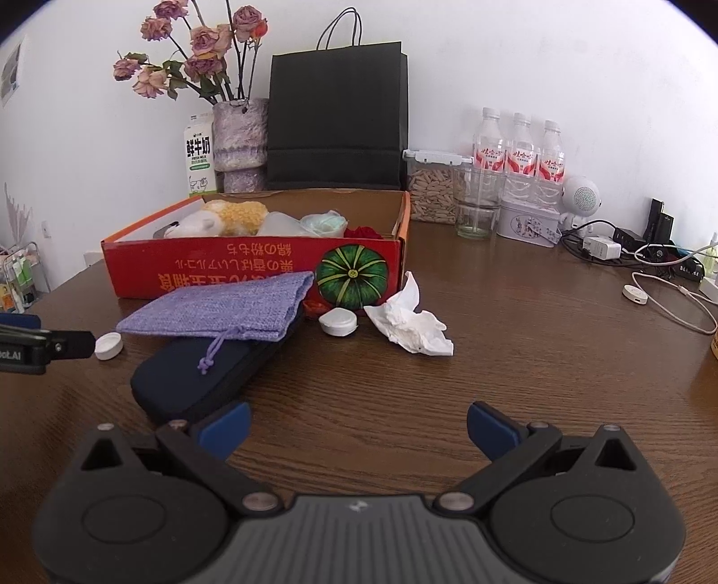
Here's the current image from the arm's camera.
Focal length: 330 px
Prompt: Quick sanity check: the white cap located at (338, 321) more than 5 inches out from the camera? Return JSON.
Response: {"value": true}

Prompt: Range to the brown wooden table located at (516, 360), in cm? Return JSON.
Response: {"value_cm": 23.6}

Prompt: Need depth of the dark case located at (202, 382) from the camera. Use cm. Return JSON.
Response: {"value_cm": 17.2}

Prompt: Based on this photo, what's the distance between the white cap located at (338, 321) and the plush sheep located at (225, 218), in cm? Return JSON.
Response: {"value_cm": 22.2}

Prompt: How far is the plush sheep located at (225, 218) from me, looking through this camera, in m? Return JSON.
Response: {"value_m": 0.365}

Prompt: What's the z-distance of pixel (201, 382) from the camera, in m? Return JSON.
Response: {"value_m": 0.172}

